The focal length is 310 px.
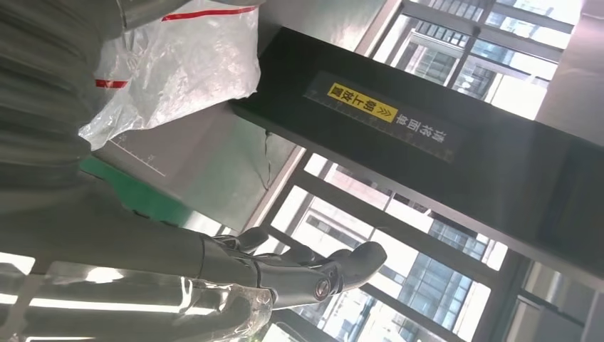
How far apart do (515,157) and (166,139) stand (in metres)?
0.403

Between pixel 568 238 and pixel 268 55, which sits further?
pixel 268 55

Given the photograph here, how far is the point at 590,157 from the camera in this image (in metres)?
0.342

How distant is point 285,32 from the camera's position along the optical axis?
1.479 feet

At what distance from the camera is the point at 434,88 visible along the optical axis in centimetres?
39.0

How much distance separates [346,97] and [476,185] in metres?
0.189

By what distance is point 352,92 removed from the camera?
40.2cm

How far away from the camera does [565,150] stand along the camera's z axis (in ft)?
1.138

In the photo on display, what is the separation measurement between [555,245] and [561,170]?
8.6 cm

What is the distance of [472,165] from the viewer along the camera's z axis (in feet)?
1.160

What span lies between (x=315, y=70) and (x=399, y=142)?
0.151 meters

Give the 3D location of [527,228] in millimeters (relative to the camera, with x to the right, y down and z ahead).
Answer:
(244, 58, 327)

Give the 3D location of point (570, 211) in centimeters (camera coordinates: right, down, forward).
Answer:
(28.9, 3.9, 32.6)

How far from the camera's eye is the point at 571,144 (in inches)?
13.71

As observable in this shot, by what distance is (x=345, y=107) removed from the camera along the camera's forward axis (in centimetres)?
39.6

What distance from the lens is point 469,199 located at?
34.4 centimetres

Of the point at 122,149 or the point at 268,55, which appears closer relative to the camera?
the point at 122,149

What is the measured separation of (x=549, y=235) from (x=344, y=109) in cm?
26.6

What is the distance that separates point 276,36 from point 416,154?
0.263 metres

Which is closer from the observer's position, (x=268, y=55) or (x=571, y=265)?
(x=571, y=265)

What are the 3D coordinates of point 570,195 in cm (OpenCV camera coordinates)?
(29.4, 2.3, 33.1)
